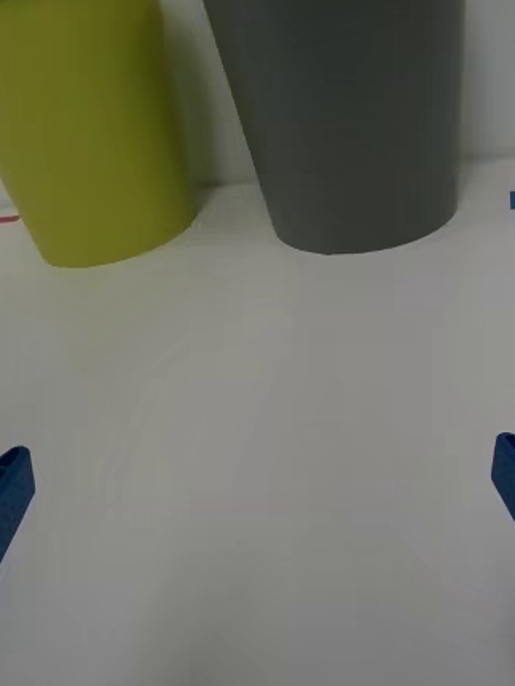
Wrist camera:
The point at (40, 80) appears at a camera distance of 454mm.
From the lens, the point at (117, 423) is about 363mm away.
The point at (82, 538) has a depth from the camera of 297mm.
